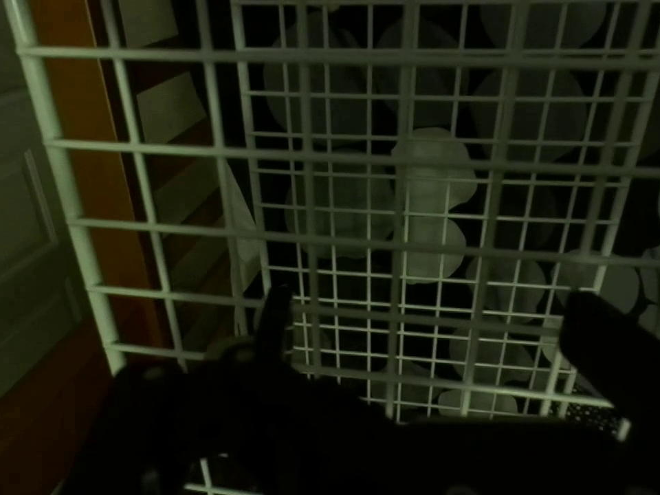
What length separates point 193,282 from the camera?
25.79 inches

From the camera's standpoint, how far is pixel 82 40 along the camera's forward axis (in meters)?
0.386

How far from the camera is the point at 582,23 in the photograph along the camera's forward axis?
1.374 feet

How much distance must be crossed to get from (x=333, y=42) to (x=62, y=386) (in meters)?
0.375

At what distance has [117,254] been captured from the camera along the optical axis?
0.467 metres

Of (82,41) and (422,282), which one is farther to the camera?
(422,282)

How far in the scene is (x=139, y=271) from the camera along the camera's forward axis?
0.473m

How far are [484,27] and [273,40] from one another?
0.624 ft

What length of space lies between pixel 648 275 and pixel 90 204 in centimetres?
53.8

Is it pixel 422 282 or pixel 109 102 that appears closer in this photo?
pixel 109 102

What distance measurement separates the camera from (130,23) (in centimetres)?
47.2

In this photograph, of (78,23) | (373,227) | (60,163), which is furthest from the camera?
(373,227)

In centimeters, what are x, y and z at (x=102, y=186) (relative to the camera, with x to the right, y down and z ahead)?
(-19.5, -5.2, 43.4)

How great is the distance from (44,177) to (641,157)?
131.2cm

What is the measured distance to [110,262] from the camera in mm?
475

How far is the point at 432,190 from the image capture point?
516 mm

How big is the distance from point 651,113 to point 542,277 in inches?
7.32

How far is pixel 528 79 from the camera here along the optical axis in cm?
44.5

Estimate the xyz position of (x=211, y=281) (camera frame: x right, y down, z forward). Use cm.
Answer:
(-15.6, 4.5, 66.5)

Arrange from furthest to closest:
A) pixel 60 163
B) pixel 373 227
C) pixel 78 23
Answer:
pixel 373 227 > pixel 78 23 > pixel 60 163

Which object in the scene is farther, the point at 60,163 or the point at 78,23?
the point at 78,23

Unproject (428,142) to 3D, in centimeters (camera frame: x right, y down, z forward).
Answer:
(9.7, -10.4, 49.8)

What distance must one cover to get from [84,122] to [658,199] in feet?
1.714
